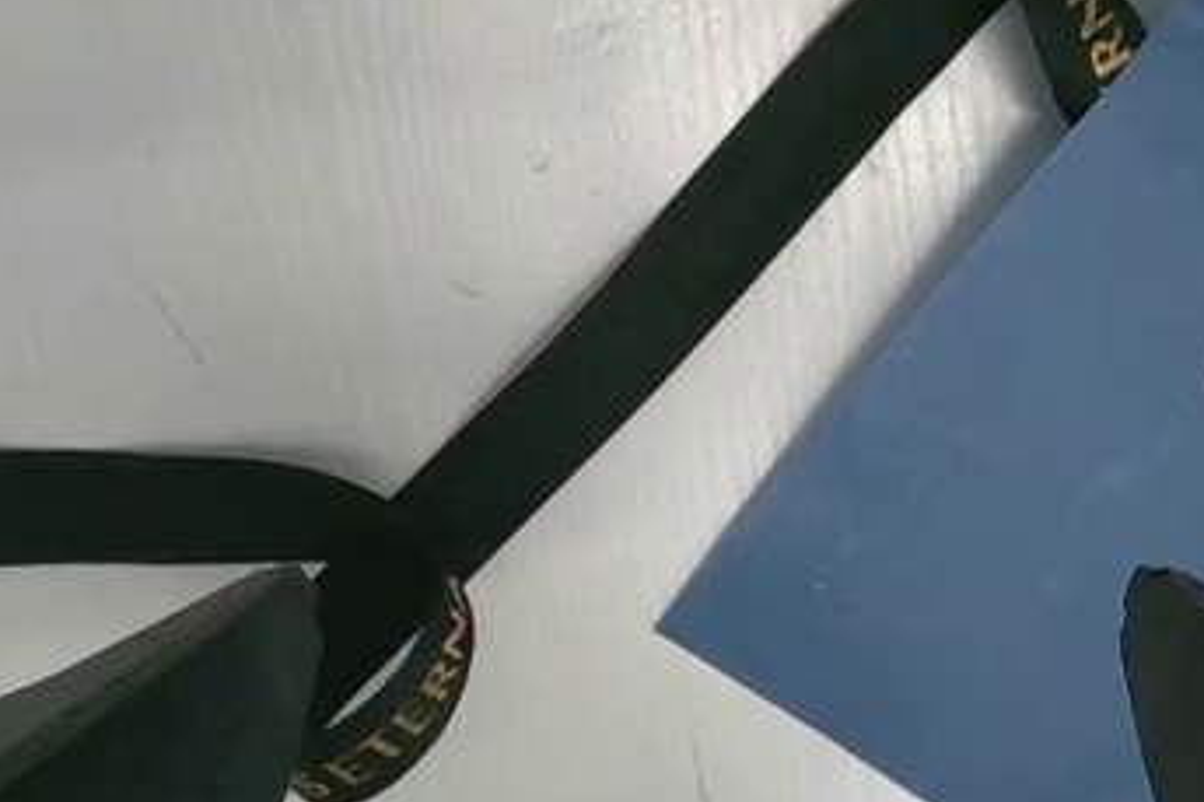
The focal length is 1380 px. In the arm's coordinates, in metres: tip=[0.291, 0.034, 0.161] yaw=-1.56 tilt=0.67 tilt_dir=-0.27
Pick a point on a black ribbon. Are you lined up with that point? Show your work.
Black ribbon: pixel (397, 551)
Where the gripper would land if lowered vertically: (576, 357)
Offset right in the image ≈ -0.038 m
Offset up in the image ≈ -0.039 m
Image right, in the arm's axes = (cos(yaw), sin(yaw)) = (cos(-1.56), sin(-1.56)) = (0.011, -1.000)
Image up, in the arm's axes = (-sin(yaw), cos(yaw)) = (1.000, 0.011)
Move = offset right × image right + offset up × image up = -0.038 × (0.011, -1.000) + (-0.039) × (1.000, 0.011) = (-0.039, 0.038) m
Target = tip + move = (0.291, 0.034) + (-0.039, 0.038) = (0.252, 0.072) m
Length of the move = √((-0.039)² + 0.038²) = 0.054 m
Lined up (within 0.02 m)? 0.054 ≥ 0.02, so no
